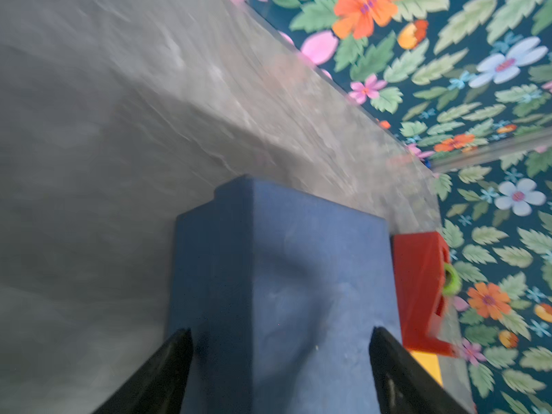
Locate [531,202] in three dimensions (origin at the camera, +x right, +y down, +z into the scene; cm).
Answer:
(64.8, -1.2, 55.4)

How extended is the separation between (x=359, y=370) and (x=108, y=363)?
0.119 metres

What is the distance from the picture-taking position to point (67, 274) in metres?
0.109

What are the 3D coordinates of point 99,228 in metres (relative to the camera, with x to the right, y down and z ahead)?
(-0.088, 0.010, 0.120)

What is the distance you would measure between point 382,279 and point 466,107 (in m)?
0.479

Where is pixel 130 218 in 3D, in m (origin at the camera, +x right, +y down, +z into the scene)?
(-0.078, 0.006, 0.129)

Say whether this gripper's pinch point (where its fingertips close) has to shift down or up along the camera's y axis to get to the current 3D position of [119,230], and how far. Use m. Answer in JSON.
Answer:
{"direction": "up", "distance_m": 0.039}

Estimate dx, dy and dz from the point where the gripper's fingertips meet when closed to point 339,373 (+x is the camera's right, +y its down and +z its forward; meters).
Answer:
(0.024, 0.018, 0.006)

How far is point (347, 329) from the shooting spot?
0.360ft

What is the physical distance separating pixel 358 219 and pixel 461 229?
27.78 inches

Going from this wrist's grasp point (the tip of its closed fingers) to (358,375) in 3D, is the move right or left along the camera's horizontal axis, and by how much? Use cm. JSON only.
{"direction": "right", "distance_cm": 3.5}

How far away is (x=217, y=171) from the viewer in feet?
0.560

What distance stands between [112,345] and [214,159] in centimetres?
11.5

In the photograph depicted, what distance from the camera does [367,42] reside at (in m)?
0.296

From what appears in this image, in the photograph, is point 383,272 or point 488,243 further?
point 488,243

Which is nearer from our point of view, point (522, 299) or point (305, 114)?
point (305, 114)

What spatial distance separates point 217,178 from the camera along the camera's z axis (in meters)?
0.170

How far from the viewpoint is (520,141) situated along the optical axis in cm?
55.9

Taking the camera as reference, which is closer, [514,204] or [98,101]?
[98,101]

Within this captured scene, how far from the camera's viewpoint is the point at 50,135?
0.374 ft

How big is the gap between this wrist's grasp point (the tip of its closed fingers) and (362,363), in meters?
0.047

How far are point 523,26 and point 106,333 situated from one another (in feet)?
1.674

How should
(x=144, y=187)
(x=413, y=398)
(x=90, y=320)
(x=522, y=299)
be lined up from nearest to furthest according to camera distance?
(x=413, y=398) < (x=90, y=320) < (x=144, y=187) < (x=522, y=299)

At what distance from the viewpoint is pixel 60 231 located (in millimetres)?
110

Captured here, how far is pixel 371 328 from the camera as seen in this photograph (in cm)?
12.3

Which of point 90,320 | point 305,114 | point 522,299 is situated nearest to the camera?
point 90,320

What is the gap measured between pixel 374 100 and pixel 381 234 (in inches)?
12.75
